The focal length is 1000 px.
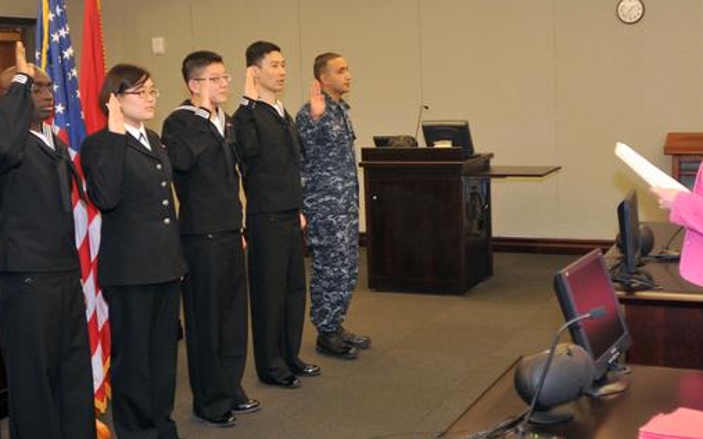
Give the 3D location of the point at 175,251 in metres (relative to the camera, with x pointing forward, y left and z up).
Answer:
(3.90, 0.68, -0.13)

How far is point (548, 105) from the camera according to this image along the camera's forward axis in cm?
865

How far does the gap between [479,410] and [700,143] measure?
6.16 m

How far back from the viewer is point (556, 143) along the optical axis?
8656mm

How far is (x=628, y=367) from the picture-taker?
8.11 ft

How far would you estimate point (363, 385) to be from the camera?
499cm

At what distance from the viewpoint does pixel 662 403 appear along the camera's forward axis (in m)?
2.19

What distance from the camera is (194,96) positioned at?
4.40m

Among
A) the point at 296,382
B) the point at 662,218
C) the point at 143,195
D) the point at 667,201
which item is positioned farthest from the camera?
the point at 662,218

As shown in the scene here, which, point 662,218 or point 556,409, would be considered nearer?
point 556,409

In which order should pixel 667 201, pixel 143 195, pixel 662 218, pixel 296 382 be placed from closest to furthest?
1. pixel 667 201
2. pixel 143 195
3. pixel 296 382
4. pixel 662 218

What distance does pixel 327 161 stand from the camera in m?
5.55

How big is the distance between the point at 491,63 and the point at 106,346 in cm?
522

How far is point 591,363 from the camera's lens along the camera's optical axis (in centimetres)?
212

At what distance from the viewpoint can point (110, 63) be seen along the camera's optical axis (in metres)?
11.0

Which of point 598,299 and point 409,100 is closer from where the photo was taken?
point 598,299

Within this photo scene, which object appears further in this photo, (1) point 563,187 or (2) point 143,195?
(1) point 563,187

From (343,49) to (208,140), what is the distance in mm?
5334

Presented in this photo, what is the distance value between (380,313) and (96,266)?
2.69m

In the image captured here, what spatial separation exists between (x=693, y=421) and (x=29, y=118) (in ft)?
7.45

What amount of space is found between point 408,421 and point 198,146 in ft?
4.96

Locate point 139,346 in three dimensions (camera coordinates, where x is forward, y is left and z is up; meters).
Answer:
(3.84, 0.81, -0.49)

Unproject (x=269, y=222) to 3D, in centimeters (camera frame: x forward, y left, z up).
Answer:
(488, 40, -2)
